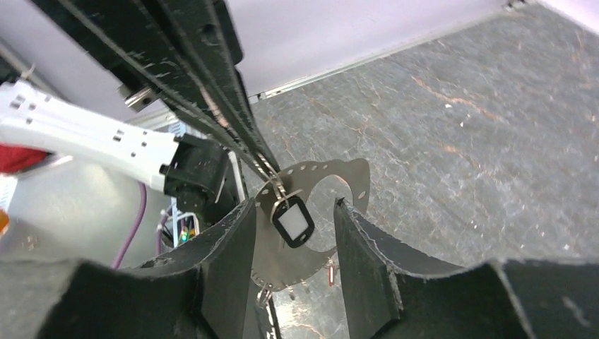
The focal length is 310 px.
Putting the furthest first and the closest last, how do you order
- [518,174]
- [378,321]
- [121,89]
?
[518,174]
[121,89]
[378,321]

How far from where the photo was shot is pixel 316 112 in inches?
23.08

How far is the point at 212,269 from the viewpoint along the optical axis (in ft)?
0.238

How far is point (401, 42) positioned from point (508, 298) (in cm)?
71.8

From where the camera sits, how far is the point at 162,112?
674 millimetres

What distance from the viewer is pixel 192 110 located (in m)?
0.151

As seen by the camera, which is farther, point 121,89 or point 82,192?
point 82,192

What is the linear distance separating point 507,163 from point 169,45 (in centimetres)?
48.9

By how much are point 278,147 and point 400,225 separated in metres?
0.249

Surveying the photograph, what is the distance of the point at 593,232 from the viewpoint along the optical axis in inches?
14.85

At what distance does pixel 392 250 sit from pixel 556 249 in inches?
16.52

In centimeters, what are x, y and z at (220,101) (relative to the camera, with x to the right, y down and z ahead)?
(-3.8, -3.4, 14.9)

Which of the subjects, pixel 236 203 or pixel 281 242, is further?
pixel 236 203

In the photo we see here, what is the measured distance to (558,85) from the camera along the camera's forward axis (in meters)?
0.514

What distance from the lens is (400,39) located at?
71.9 cm

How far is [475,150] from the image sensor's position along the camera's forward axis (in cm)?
47.5

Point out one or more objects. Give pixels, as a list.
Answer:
- thin grey metal oval keyring (342, 173)

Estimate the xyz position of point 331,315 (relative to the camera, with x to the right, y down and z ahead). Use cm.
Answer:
(4.2, 18.1, 38.1)
